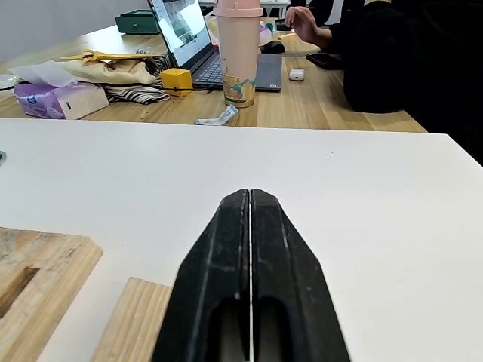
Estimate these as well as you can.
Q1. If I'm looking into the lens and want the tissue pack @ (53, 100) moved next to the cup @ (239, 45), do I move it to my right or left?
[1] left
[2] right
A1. 1

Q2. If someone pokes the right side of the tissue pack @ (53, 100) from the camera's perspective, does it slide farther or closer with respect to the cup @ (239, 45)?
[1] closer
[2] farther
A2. 2

